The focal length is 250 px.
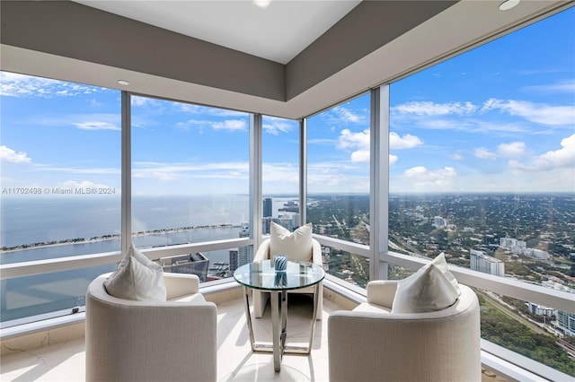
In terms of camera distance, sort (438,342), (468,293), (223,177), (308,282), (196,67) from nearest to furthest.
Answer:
1. (438,342)
2. (468,293)
3. (308,282)
4. (196,67)
5. (223,177)

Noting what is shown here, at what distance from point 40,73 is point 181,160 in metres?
1.48

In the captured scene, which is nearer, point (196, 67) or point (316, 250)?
point (196, 67)

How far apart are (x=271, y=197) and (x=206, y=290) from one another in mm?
1561

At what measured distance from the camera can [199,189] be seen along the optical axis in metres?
3.42

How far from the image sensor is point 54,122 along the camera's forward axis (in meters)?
2.58

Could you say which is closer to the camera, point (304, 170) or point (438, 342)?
point (438, 342)

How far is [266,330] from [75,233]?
2249 millimetres

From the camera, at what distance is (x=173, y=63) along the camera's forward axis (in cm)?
243

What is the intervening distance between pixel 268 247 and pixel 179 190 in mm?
1363

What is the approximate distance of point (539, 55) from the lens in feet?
5.74

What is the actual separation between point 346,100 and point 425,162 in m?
1.34

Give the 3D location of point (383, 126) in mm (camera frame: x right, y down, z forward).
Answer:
(1051, -705, 2791)

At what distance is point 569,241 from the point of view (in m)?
1.62

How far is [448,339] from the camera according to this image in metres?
1.30

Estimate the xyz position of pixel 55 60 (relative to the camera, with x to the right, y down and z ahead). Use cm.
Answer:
(-188, -106, 205)

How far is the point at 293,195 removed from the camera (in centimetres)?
406

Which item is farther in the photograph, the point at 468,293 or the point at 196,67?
the point at 196,67

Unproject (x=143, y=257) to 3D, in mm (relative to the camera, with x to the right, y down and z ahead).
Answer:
(-1161, 539, 2047)

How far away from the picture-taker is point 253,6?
207 cm

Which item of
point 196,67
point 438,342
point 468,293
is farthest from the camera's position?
point 196,67

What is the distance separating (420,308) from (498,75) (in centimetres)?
184

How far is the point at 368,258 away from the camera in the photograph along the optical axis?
2.88 m
